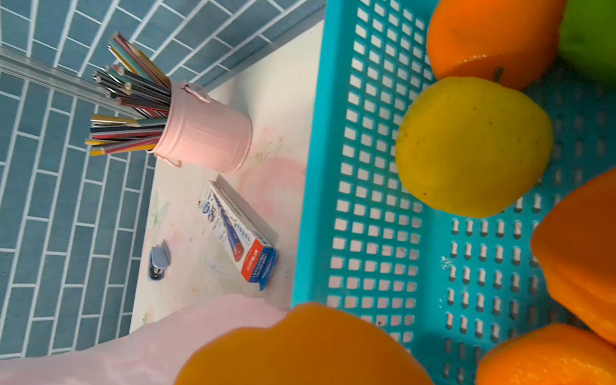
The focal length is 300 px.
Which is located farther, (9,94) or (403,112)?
(9,94)

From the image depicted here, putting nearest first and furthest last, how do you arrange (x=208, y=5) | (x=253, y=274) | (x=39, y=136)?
(x=253, y=274) → (x=208, y=5) → (x=39, y=136)

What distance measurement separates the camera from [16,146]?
57.7 centimetres

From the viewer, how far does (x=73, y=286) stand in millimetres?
621

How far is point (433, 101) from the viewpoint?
16.6cm

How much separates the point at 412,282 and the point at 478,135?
10.8 centimetres

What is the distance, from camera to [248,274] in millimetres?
345

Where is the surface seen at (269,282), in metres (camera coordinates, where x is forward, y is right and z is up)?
(0.344, -0.046, -0.100)

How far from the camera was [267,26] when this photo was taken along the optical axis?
442mm

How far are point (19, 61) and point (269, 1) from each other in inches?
21.41

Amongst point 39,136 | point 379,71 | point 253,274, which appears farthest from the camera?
point 39,136

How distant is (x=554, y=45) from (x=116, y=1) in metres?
0.51

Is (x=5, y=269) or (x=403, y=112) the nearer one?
(x=403, y=112)

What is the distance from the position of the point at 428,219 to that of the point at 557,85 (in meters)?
0.11

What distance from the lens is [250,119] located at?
1.436 feet

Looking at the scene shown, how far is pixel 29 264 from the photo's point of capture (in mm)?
573

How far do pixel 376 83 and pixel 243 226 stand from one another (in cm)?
23.8

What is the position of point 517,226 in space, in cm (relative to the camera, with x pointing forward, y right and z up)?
(19.4, 13.2, -2.0)

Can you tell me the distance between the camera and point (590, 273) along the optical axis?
0.13m

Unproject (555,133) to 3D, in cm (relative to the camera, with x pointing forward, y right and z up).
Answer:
(18.9, 15.0, 3.3)

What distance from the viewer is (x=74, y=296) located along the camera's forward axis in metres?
0.62

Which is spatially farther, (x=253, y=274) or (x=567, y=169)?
(x=253, y=274)

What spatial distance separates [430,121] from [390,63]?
7.2cm
